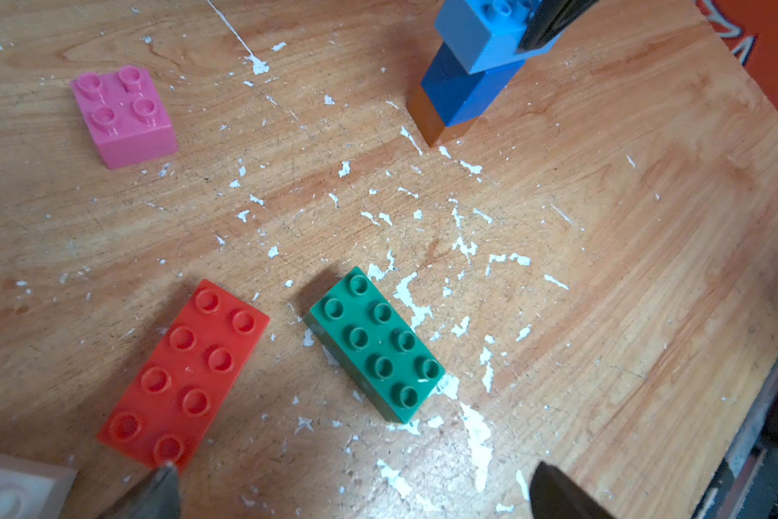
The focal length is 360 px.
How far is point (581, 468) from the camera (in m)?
0.197
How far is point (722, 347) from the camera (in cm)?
26.3
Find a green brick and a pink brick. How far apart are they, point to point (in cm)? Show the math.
Green brick: at (353, 320), depth ≈ 16.1 cm
Pink brick: at (121, 106), depth ≈ 15.6 cm
Gap in the image plane ≈ 13.5 cm
Depth gap = 16.1 - 15.6 = 0.5 cm
Distance = √(gap in the image plane² + depth gap²) = √(13.5² + 0.5²) = 13.5 cm
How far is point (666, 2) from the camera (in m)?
0.405
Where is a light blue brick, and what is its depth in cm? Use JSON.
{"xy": [486, 10], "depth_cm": 15.9}
